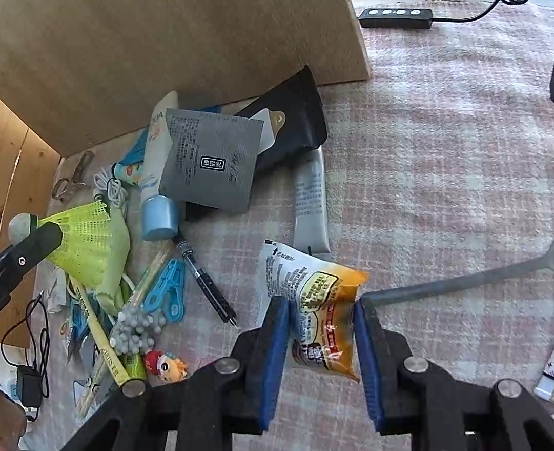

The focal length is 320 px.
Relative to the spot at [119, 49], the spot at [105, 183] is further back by 4.1 inches.
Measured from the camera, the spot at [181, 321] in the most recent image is 10.1 inches away.
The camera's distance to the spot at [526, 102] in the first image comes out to 6.5 inches.
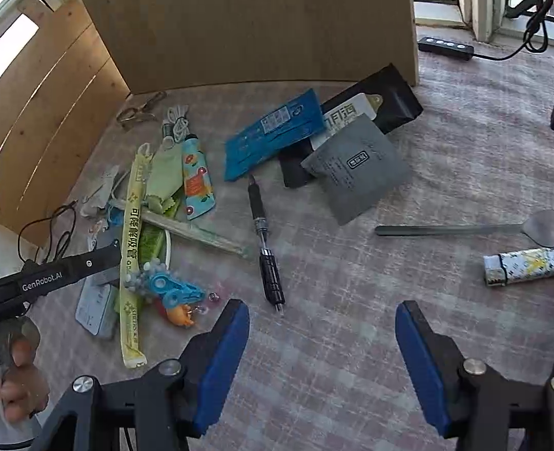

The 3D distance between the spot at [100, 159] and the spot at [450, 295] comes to 22.4 inches.
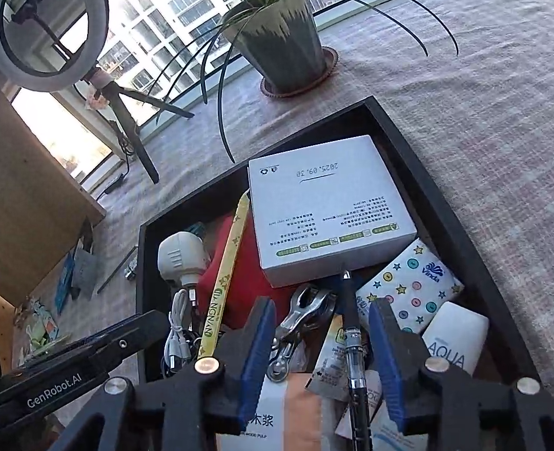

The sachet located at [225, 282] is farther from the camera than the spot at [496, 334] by 4.1 inches.
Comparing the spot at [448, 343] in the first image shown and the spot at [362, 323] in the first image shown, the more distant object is the spot at [448, 343] in the first image shown.
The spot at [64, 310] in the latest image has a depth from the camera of 19.9 inches.
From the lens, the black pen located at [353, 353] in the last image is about 7.2 inches away.
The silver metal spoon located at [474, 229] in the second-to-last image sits 8.2 inches from the camera.
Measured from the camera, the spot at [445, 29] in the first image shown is 8.3 inches away.
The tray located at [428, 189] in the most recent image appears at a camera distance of 8.7 inches.
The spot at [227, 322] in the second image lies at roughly 4.0 inches from the camera.
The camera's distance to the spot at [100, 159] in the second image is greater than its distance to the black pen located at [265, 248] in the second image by 9.2 inches.
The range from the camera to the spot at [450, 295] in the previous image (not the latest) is 7.9 inches.
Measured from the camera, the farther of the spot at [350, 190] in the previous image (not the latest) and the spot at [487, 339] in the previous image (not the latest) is the spot at [350, 190] in the previous image (not the latest).
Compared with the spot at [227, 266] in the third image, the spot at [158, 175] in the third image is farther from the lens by 9.6 inches.
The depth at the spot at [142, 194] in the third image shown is 20.6 inches.
